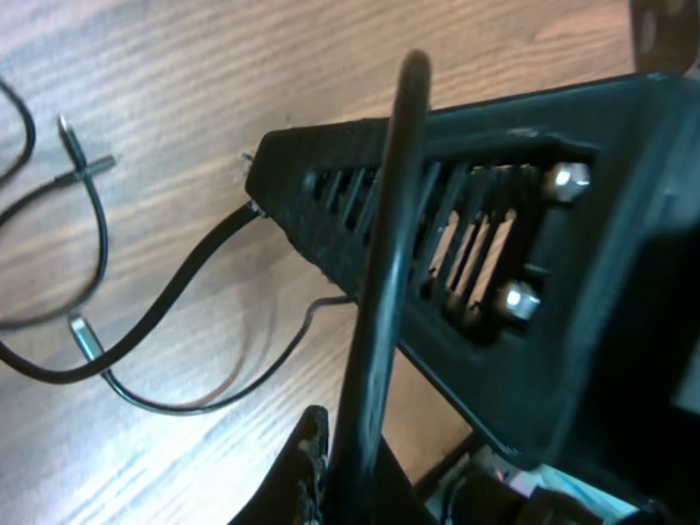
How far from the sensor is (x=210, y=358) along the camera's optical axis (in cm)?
35.3

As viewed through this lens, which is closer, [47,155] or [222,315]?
[47,155]

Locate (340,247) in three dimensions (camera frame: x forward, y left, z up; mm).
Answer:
(95, 2, 3)

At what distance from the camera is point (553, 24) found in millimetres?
533

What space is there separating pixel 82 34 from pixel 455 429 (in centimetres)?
47.6

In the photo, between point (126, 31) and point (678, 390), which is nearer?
point (678, 390)

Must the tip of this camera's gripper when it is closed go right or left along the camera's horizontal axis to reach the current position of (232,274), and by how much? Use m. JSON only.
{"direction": "left", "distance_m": 0.086}

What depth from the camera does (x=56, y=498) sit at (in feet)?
1.00

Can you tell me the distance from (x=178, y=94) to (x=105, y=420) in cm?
22.8

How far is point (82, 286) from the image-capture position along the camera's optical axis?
11.90 inches

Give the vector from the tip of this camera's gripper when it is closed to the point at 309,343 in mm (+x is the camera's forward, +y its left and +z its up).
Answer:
(304, 32, -34)

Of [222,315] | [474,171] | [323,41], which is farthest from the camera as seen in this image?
[323,41]

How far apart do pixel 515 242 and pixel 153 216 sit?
0.954 ft

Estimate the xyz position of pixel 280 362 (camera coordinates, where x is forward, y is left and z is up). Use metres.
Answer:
(0.386, 0.057, -0.081)

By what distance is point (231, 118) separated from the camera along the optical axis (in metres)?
0.34

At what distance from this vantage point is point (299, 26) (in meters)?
0.37

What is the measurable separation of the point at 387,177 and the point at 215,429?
0.33 metres

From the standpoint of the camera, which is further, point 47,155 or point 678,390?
point 47,155

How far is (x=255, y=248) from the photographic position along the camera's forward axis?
0.36 m

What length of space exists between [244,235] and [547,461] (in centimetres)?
31.2

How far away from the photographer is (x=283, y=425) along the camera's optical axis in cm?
39.4

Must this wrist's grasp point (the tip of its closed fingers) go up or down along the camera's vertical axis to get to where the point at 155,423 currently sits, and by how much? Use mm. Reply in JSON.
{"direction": "down", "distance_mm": 81}

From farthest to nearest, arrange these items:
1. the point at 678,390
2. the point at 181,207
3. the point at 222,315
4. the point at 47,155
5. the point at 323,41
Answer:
the point at 323,41 → the point at 222,315 → the point at 181,207 → the point at 47,155 → the point at 678,390

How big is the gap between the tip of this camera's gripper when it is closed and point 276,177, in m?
0.06

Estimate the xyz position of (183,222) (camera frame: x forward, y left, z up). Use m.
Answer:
(0.333, 0.118, 0.028)

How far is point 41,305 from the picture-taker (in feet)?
0.95

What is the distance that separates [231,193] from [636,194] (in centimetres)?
31.2
